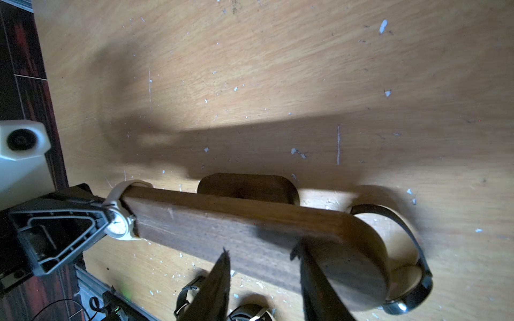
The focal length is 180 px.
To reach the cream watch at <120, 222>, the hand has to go left.
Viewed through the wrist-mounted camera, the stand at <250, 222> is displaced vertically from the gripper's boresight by 0.5 inches up.
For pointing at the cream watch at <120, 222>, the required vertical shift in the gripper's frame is down.
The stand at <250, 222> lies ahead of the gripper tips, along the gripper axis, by 0.5 inches.
